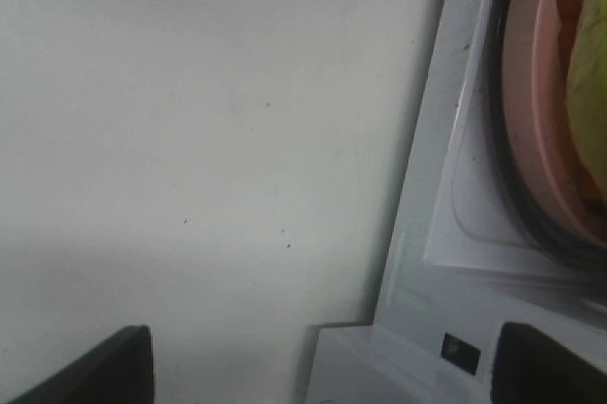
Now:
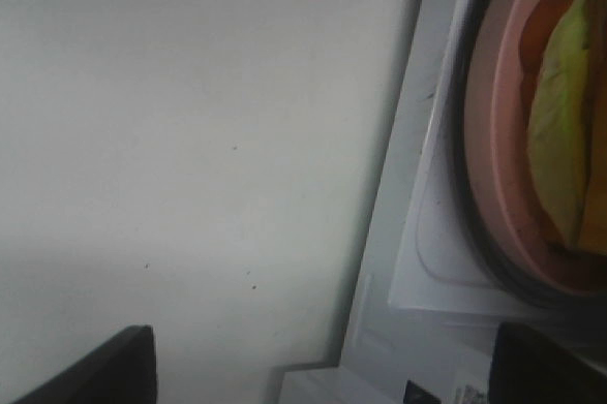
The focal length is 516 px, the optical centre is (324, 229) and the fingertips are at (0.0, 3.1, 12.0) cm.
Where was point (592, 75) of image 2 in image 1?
out of view
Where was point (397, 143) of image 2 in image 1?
[431, 98]
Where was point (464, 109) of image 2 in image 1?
[501, 60]
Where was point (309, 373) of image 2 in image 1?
[344, 330]
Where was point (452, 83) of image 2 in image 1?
[488, 34]
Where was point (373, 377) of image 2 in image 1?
[410, 331]
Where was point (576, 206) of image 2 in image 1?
out of view
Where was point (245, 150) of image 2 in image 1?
[277, 109]
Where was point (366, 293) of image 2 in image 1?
[400, 253]
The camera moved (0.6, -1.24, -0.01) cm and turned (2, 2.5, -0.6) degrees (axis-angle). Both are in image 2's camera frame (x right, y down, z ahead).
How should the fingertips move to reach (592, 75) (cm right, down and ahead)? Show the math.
Same point in image 1: out of view, so can't triangulate
Depth ~ 26.9 cm
Right of the camera ~ 13.8 cm
Down from the camera ~ -7.9 cm
From the fingertips = (right, down, depth) - fingertips = (13.8, -7.9, 26.9) - (0.0, 3.1, 12.0) = (13.8, -11.0, 14.9) cm
Is that point where the fingertips would close? no
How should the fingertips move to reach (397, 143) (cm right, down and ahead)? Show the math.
Same point in image 1: (431, 98)
Lens distortion: small
With the camera's turn undone = (431, 98) rotated by (-2, -2.5, 0.6) degrees = (408, 119)
Parallax in y = 119 - 143 = -24 px
Pixels from centre = 119 - 229 = -110 px
Depth = (focal length * move down - pixels from centre * move ahead) / parallax = (516 * (-1.24) - (-110) * (-0.01)) / (-24) = (-639.84 - 1.1) / (-24) = -640.94 / (-24) = 26.7 cm
Right of the camera = (x - centre x) * depth / focal length = (397 - 324) * 26.7 / 516 = 3.8 cm
Down from the camera = (y - centre y) * depth / focal length = (143 - 229) * 26.7 / 516 = -4.4 cm
From the fingertips = (right, down, depth) - fingertips = (3.8, -4.4, 26.7) - (0.0, 3.1, 12.0) = (3.8, -7.5, 14.7) cm
Is that point where the fingertips would close? no
